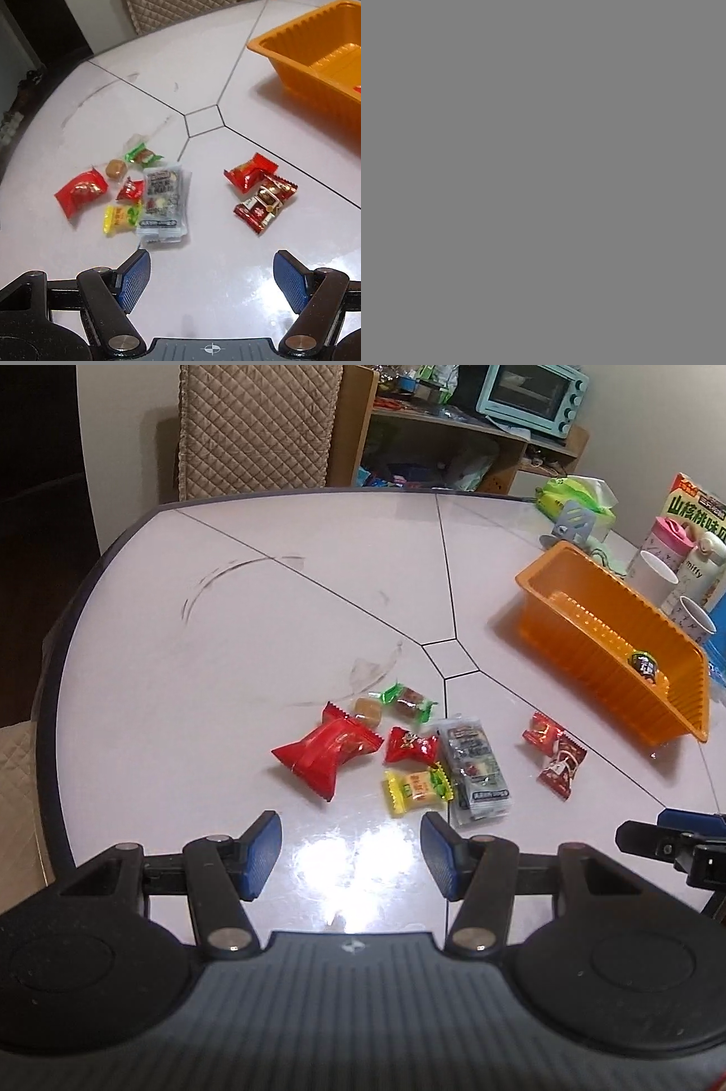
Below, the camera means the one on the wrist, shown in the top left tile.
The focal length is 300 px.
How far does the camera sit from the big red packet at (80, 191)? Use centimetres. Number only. 33.3
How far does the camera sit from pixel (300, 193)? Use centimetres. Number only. 26.8
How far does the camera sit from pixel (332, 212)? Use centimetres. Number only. 24.4
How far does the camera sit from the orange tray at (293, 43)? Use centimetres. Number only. 34.5
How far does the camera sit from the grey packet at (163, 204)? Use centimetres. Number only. 28.5
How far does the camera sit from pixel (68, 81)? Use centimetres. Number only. 61.6
